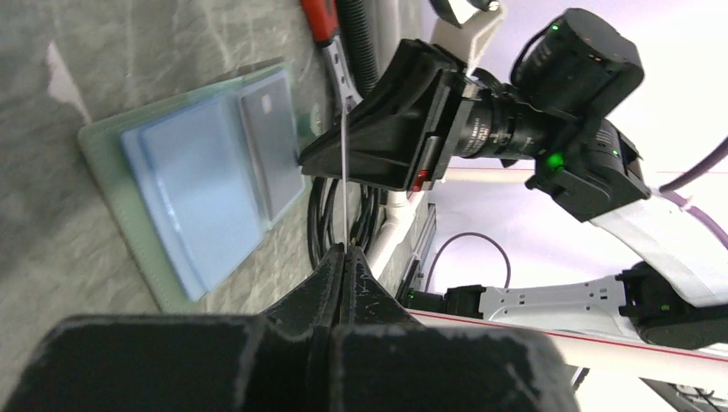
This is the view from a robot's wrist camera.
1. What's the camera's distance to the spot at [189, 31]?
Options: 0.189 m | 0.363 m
0.189 m
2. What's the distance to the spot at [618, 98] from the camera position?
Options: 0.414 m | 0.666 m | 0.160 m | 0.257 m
0.257 m
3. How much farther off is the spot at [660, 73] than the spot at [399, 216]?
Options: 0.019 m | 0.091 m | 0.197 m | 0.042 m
0.091 m
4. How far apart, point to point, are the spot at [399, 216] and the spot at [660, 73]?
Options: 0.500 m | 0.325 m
0.500 m
